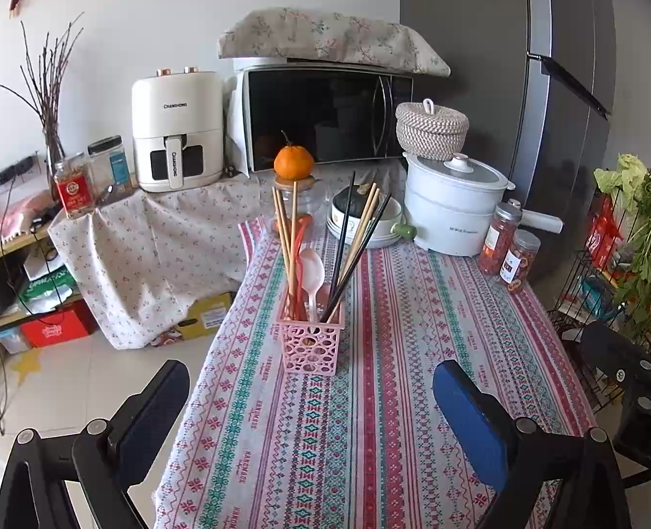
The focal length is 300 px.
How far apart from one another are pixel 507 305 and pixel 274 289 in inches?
17.73

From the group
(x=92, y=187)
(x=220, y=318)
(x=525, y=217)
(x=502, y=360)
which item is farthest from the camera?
(x=220, y=318)

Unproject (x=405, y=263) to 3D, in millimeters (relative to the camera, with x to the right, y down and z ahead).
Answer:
(166, -4, 605)

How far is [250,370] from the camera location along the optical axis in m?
0.38

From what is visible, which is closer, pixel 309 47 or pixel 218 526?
pixel 218 526

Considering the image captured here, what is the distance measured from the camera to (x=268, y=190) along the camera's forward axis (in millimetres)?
752

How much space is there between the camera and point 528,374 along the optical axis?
1.201 feet

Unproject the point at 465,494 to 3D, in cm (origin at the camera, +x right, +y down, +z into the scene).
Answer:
(16.1, 25.3, 23.1)

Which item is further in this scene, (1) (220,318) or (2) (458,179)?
(1) (220,318)

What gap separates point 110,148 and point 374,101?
67.6 cm

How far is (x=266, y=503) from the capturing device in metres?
0.23

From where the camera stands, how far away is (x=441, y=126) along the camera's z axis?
541 millimetres

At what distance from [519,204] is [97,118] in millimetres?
1196

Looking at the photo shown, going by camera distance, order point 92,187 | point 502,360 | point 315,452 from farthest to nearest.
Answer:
point 92,187, point 502,360, point 315,452

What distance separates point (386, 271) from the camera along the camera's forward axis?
0.58 metres

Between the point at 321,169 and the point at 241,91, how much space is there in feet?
1.01

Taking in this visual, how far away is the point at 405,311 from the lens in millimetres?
489

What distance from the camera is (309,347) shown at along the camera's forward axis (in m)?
0.35

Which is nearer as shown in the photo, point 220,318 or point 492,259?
point 492,259

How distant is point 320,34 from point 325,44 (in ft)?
0.09

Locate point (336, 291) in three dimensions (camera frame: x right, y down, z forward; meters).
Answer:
(0.013, 0.034, 0.368)

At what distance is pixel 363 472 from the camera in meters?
0.27

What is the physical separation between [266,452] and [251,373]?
0.12 metres
